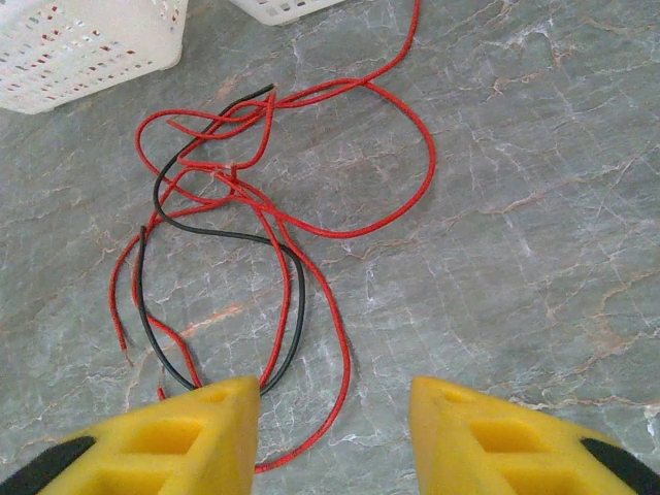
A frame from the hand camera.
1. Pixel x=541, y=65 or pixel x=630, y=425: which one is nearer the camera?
pixel x=630, y=425
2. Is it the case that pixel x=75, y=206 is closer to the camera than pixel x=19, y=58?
no
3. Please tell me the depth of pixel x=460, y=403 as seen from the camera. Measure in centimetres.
7.6 cm
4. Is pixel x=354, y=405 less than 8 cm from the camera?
no
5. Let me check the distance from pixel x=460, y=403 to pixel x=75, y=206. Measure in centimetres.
35.5 cm
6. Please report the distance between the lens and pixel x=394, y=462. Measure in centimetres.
18.3 cm
